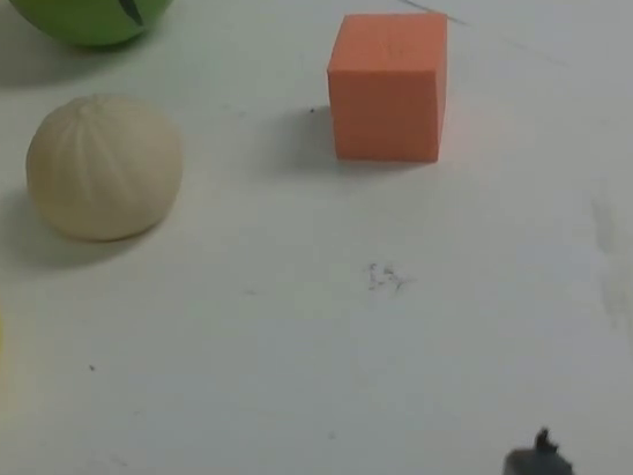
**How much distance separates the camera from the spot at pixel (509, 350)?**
0.291 meters

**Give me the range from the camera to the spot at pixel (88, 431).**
0.285 meters

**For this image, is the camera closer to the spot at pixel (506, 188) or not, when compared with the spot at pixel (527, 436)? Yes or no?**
no

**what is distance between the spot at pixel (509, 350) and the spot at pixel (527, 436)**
0.029 meters

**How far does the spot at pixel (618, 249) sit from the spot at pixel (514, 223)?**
0.031 meters

